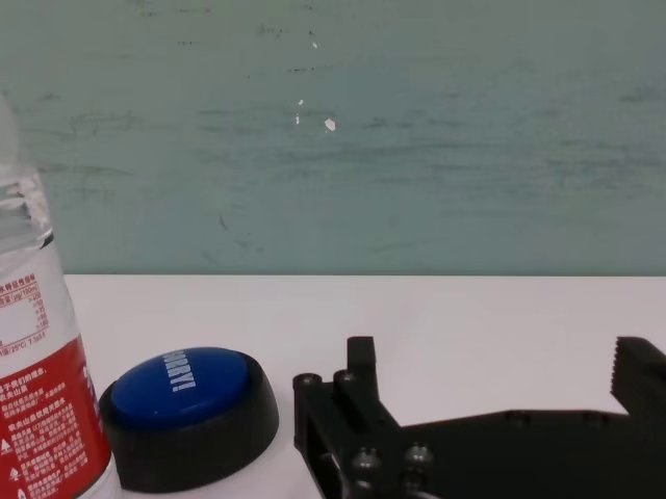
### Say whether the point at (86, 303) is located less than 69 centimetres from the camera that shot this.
Yes

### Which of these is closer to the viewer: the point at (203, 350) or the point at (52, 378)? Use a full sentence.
Between the point at (203, 350) and the point at (52, 378), the one closer to the camera is the point at (52, 378).

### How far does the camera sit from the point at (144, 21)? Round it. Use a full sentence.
From the look of it, the point at (144, 21) is 50 centimetres from the camera.

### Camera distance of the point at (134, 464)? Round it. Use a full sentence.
From the look of it, the point at (134, 464) is 28 centimetres from the camera.

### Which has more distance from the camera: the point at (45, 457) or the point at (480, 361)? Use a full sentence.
Between the point at (480, 361) and the point at (45, 457), the object deeper in the scene is the point at (480, 361).

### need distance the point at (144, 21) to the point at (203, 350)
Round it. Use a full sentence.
The distance from the point at (144, 21) to the point at (203, 350) is 30 centimetres.

